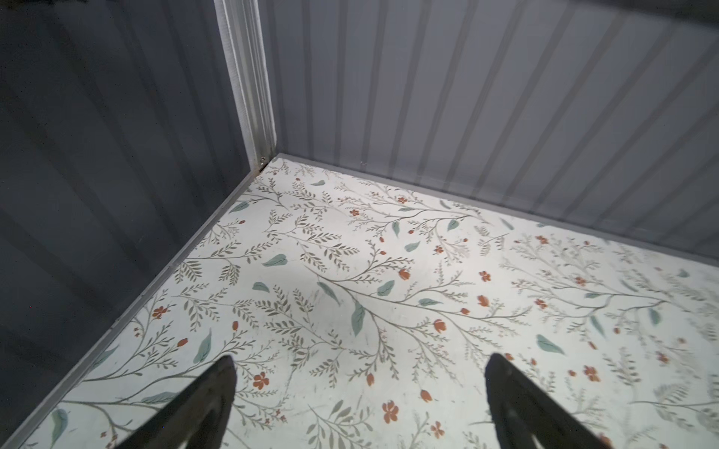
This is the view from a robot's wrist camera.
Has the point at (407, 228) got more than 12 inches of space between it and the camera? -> yes
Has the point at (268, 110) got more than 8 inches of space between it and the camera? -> yes
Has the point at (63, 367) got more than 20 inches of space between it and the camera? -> no
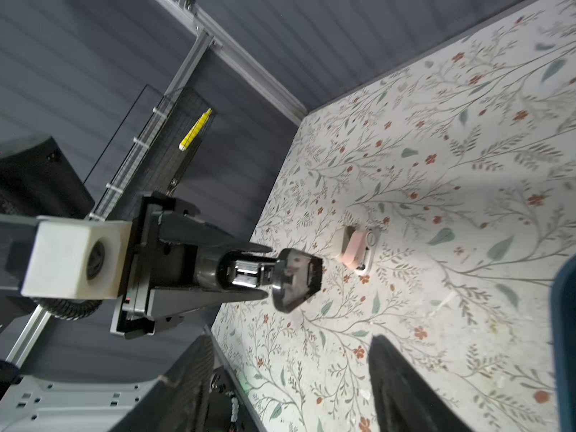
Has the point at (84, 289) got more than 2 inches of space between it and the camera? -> yes
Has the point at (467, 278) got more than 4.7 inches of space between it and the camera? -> yes
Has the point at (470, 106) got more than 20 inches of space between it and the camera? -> no
